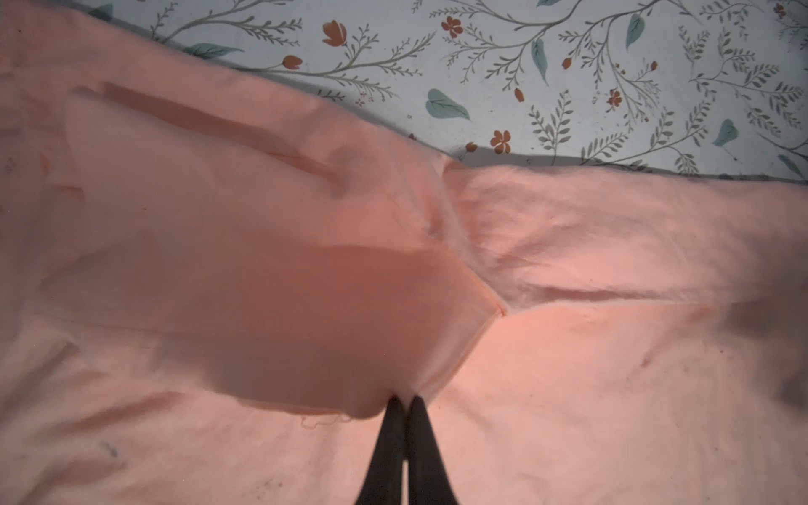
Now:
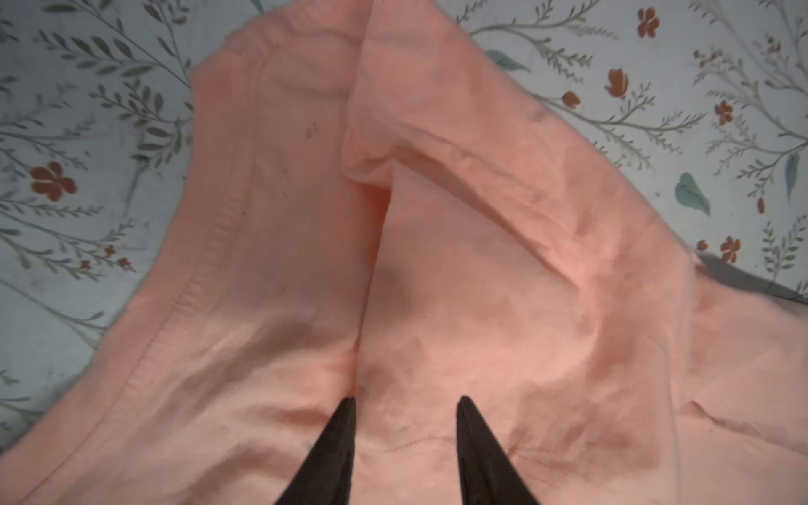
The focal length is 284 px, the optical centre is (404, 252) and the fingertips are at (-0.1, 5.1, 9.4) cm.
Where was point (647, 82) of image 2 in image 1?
[365, 23]
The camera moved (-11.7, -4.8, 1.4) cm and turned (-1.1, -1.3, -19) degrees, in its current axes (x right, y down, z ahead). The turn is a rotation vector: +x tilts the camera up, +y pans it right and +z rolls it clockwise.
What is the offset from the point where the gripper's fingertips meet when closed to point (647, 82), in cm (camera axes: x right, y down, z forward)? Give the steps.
Match in image 1: (365, 23)
Lens distortion: small
Corrected for the turn = (365, 23) rotated by (1.1, 1.3, 19) degrees = (450, 15)
Disparity in x = 450 - 647 = -197 px
Pixels from centre = 450 - 404 = 46 px
Depth = (focal length · move right - pixels from centre · move ahead) / disparity = (284 · (-11.7) - 46 · 1.4) / (-197) = (-3322.8 - 64.4) / (-197) = -3387.2 / (-197) = 17.2 cm
Right of the camera ≈ 14.8 cm
Down from the camera ≈ -9.7 cm
Offset = (right, down, depth) - fingertips = (14.8, -9.7, 17.2) - (-0.1, 5.1, 9.4) = (14.9, -14.8, 7.8) cm
Would the fingertips close on that exact spot? no
